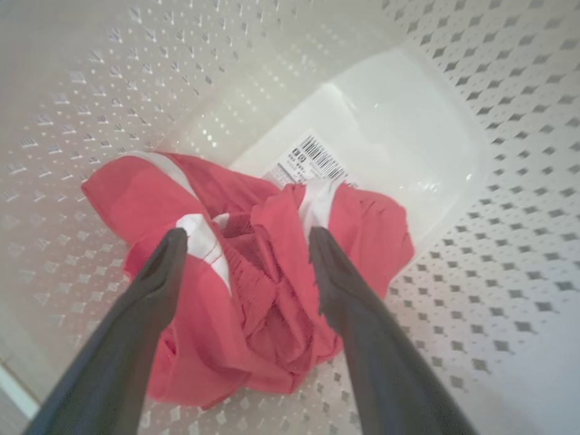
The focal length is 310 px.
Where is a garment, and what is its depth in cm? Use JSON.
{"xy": [247, 301], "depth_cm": 17.9}
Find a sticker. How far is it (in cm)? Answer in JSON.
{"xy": [308, 163], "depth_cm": 24.6}
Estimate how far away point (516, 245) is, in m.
0.172
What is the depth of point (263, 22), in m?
0.185
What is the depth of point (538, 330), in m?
0.134
